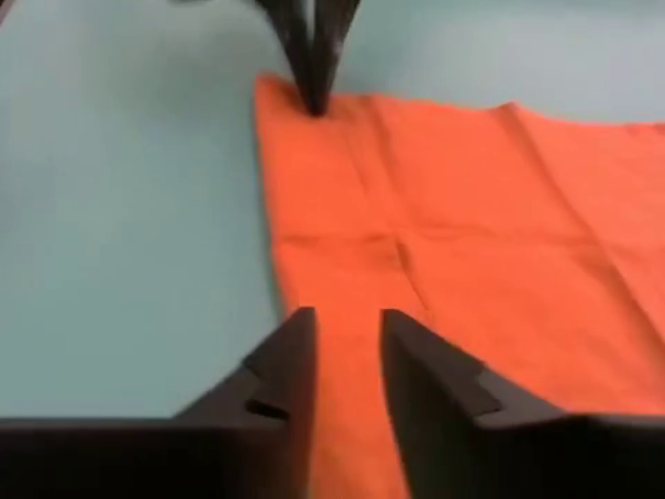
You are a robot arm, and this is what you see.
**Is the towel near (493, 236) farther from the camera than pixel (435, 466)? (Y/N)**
Y

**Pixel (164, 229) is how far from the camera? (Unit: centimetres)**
Around 19.7 cm.

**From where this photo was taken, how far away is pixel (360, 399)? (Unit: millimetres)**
Around 159 mm.

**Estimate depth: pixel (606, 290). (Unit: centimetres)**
Approximately 22.0 cm.

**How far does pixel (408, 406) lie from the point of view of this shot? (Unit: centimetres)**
It's roughly 8.6 cm from the lens.

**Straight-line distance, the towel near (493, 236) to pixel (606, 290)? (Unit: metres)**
It comes to 0.057 m.

